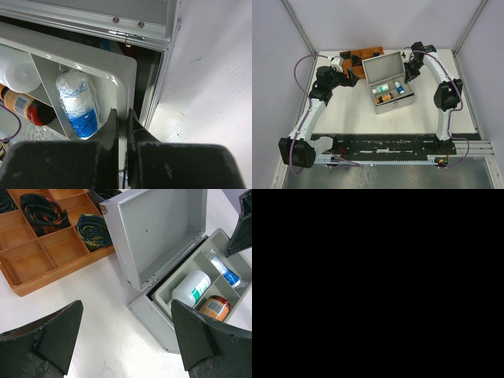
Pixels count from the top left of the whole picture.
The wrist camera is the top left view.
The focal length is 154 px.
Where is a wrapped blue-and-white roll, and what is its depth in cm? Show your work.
Pixel: (77, 102)
Opposite edges: (63, 110), (96, 97)
Apparent size = sqrt((96 - 63)^2 + (110 - 97)^2) = 35 px
True size: about 3.7 cm
Depth = focal length * true size / apparent size = 154 * 3.7 / 35 = 16.3 cm
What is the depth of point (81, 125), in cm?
17.2
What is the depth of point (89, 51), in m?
0.12
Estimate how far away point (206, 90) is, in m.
0.25
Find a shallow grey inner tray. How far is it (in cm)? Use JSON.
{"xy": [126, 79], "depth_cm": 10.0}
